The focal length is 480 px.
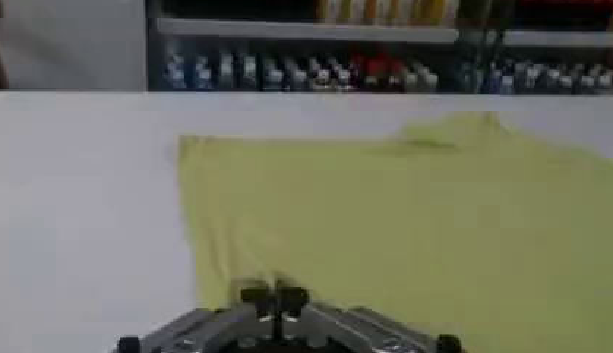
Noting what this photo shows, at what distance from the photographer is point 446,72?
1.623 metres

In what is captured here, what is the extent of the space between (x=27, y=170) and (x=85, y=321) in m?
0.218

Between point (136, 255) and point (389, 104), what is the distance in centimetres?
45.4

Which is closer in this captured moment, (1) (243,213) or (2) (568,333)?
(2) (568,333)

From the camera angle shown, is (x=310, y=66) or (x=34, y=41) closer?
(x=310, y=66)

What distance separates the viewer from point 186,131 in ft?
1.828

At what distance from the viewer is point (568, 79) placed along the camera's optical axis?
1737 millimetres

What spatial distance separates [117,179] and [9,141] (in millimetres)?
149

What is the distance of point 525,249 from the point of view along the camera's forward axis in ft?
1.422

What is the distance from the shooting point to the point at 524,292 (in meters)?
0.385

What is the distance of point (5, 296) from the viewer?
304 mm

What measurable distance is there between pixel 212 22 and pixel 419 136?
0.870 meters

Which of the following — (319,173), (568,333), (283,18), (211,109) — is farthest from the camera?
(283,18)

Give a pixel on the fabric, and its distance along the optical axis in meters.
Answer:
(463, 223), 0.457 meters

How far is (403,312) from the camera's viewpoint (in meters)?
0.346

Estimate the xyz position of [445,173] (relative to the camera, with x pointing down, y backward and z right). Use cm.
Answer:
(-0.3, -54.0, 14.6)

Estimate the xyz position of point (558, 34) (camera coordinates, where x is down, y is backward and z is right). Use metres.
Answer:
(-0.438, -1.588, 0.766)

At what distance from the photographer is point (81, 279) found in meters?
0.330
